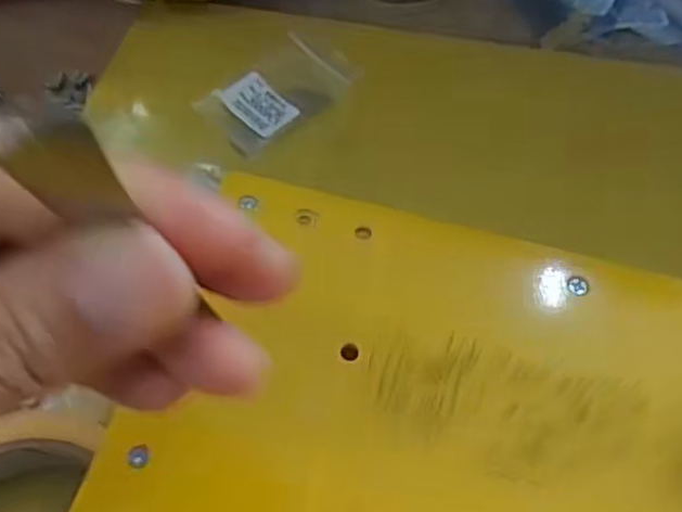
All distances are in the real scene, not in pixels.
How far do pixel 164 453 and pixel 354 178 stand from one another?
13.8cm

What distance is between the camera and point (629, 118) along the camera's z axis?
297 mm

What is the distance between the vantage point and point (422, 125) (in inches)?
11.56

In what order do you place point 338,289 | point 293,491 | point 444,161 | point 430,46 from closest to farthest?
point 293,491 < point 338,289 < point 444,161 < point 430,46

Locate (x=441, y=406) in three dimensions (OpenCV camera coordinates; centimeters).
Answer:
(2.4, 3.6, 17.5)

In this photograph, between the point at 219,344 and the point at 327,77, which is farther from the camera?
the point at 327,77

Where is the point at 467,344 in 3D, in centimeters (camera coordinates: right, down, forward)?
(3.2, 2.3, 18.4)

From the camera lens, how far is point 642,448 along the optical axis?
16.9cm

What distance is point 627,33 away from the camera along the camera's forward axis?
322mm

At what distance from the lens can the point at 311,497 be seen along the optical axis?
16.4cm

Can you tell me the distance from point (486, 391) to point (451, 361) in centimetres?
1.1

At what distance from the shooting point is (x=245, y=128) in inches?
11.49

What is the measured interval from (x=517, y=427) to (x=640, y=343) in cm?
4.0

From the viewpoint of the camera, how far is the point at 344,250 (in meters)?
0.199

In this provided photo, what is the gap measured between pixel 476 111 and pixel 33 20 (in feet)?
0.729

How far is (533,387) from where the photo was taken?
178mm

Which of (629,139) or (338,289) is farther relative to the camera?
(629,139)

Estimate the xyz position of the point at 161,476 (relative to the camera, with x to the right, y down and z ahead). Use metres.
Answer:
(-0.042, 0.052, 0.165)

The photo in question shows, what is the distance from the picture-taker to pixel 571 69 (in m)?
0.311

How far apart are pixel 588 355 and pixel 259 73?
188mm

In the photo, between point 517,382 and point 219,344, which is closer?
point 219,344

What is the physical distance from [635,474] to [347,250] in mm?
89

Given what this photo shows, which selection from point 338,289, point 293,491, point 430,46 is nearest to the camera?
point 293,491
